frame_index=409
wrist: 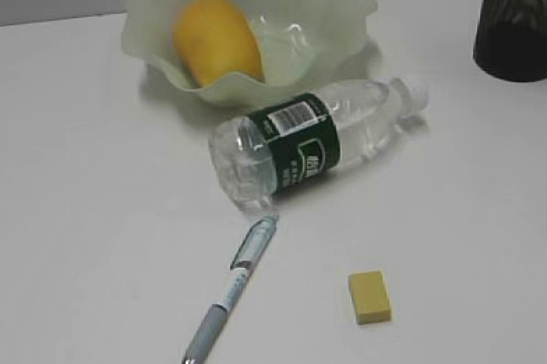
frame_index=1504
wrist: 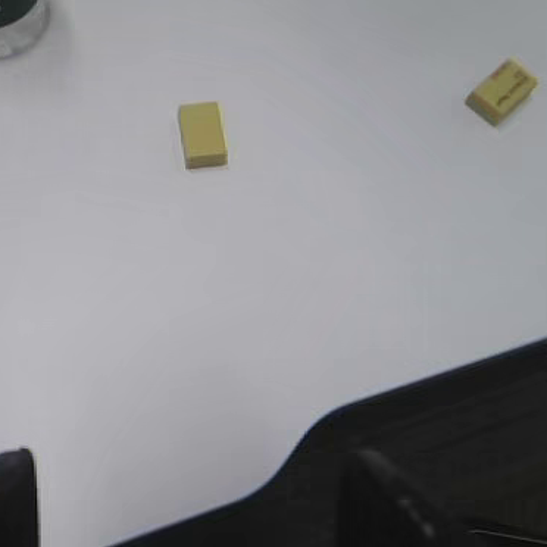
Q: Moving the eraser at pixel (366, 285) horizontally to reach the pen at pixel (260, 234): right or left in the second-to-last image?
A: Left.
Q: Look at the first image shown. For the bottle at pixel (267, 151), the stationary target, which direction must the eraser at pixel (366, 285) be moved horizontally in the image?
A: Left.
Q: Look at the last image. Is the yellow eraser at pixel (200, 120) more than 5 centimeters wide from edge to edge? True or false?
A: False.
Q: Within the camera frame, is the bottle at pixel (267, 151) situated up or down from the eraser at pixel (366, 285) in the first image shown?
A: Up.
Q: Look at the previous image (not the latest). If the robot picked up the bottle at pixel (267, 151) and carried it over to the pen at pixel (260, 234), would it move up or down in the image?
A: Down.
